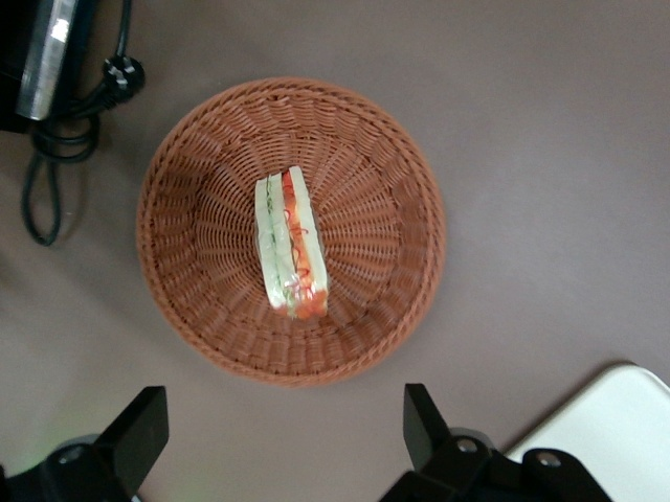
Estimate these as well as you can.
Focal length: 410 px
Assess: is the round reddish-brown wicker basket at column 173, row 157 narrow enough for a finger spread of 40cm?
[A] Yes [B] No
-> A
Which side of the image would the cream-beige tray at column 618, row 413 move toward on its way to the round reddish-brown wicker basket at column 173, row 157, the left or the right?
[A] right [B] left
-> B
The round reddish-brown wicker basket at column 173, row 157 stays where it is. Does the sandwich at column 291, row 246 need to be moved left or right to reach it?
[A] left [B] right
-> A
